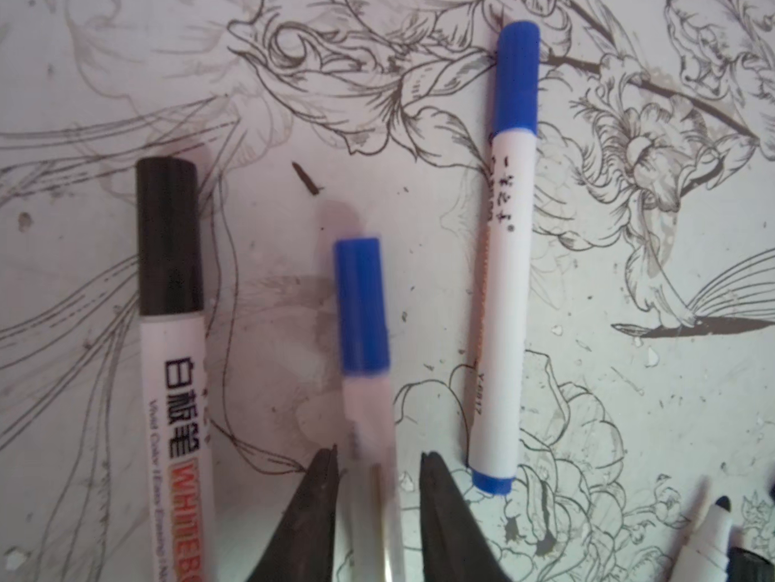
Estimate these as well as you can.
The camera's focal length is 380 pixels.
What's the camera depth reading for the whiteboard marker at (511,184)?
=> 11.6 cm.
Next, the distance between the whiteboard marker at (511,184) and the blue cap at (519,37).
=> 4.5 cm.
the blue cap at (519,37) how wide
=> 1.3 cm.
